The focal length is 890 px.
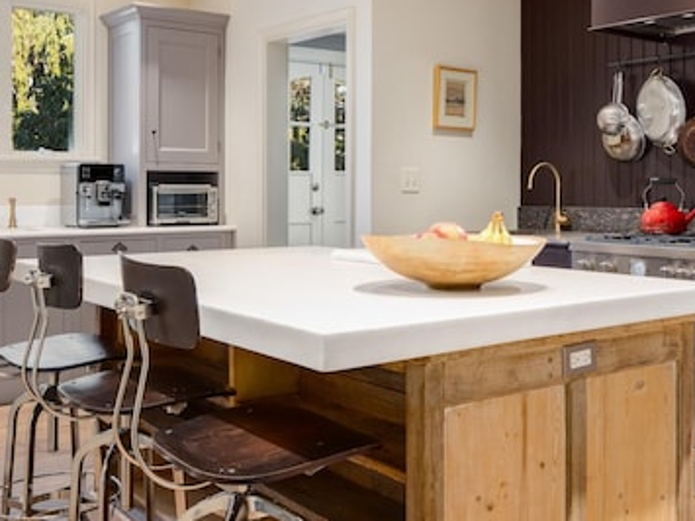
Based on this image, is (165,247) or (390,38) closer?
(390,38)

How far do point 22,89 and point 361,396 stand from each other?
13.3 feet

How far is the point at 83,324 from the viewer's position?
5023 millimetres

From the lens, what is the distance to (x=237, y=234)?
5.51m

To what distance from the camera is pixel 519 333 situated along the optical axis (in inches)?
62.2

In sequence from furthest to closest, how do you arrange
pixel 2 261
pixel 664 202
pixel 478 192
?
pixel 478 192
pixel 664 202
pixel 2 261

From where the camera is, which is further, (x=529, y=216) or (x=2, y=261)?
(x=529, y=216)

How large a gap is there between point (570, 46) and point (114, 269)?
3.11 metres

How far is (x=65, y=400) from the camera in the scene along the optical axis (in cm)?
219

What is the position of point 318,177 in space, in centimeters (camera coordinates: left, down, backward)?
(23, -65, -691)

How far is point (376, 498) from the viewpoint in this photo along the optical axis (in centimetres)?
196

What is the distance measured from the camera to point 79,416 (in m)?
2.36

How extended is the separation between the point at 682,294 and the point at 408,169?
2.72m

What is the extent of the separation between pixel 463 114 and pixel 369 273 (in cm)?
261

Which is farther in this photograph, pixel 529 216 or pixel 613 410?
pixel 529 216

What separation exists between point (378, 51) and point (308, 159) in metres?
2.59

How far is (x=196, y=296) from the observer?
64.8 inches

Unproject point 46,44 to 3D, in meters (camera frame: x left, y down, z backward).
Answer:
(1.85, -1.33, -5.50)

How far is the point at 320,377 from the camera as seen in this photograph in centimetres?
229

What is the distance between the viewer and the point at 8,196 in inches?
209

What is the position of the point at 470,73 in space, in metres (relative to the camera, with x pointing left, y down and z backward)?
(-0.66, -1.00, -4.73)

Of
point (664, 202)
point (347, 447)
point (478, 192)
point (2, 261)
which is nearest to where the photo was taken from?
point (347, 447)

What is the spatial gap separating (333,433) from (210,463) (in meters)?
0.25
